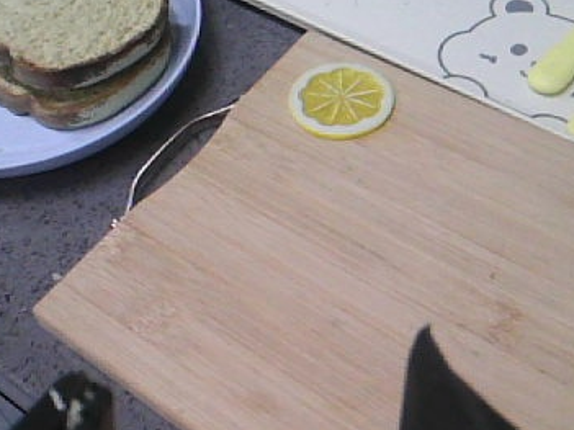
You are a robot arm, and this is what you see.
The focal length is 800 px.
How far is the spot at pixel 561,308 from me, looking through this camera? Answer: About 374 mm from the camera.
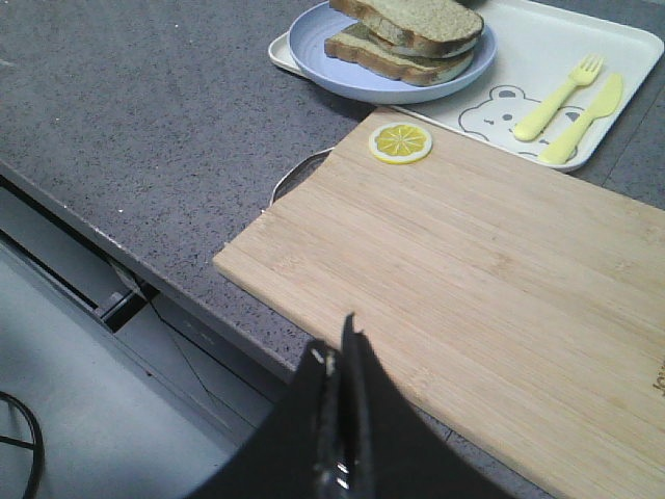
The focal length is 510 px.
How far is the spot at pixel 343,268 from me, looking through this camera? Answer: About 387 mm from the camera.
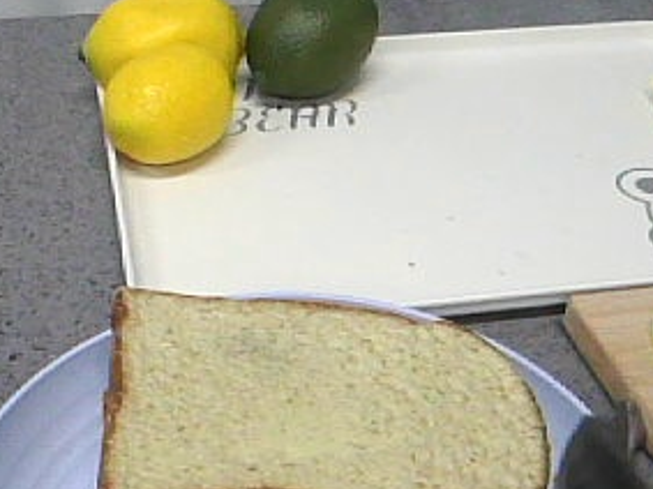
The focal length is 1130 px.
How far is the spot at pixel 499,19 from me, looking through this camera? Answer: About 767 mm from the camera.
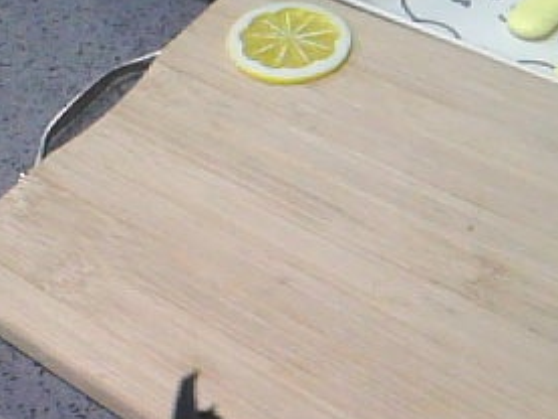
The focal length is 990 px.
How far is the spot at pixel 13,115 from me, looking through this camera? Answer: About 470 mm from the camera.
